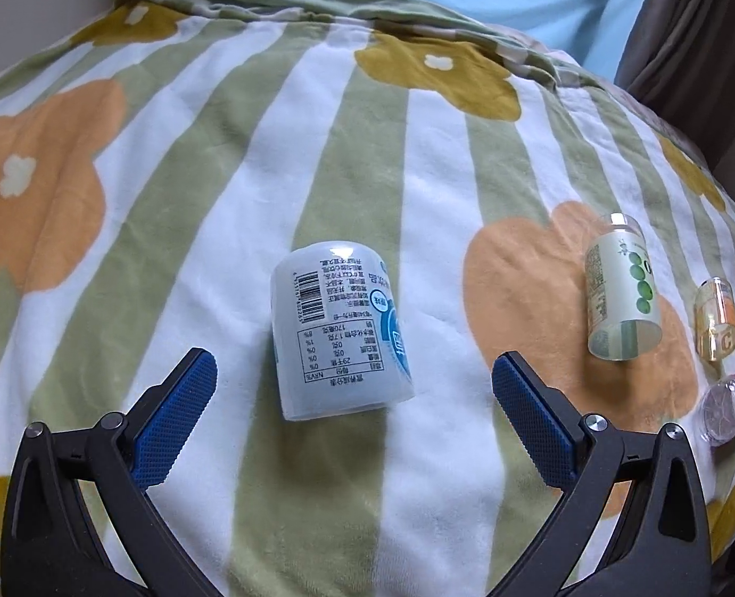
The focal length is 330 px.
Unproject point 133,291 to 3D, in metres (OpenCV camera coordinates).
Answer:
(-0.146, -0.001, 0.169)

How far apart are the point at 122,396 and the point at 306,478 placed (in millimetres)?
106

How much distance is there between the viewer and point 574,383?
0.631 feet

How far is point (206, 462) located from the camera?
5.25 inches

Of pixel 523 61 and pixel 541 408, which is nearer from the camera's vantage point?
pixel 541 408

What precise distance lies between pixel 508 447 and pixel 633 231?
0.195 meters

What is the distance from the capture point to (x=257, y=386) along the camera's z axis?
162mm

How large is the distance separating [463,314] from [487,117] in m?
0.264

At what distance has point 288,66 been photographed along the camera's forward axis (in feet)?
0.983

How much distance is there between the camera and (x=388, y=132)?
281 mm

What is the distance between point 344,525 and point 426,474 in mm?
48

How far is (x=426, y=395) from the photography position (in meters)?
0.174

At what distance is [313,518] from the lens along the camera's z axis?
0.129 meters

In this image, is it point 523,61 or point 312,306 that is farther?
point 523,61

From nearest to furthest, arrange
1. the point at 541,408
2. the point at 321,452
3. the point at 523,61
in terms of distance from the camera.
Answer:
the point at 541,408, the point at 321,452, the point at 523,61

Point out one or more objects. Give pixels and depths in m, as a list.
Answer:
- flowered blanket [143,200]: 0.200 m

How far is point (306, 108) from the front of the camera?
27.4 cm

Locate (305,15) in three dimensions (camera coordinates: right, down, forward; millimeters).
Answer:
(-99, -463, 386)
